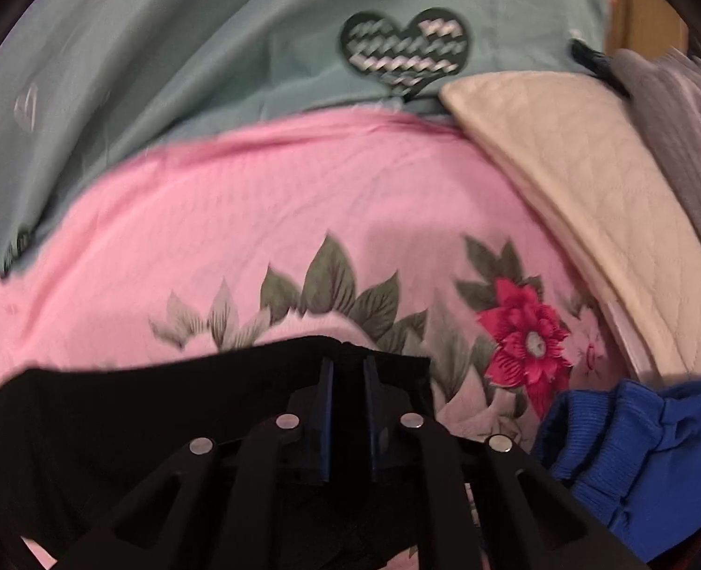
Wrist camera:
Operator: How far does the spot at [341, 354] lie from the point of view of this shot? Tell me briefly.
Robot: 0.140 metres.
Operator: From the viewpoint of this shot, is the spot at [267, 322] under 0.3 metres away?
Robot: yep
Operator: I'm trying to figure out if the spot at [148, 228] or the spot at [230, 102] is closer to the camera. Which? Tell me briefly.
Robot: Looks like the spot at [148, 228].
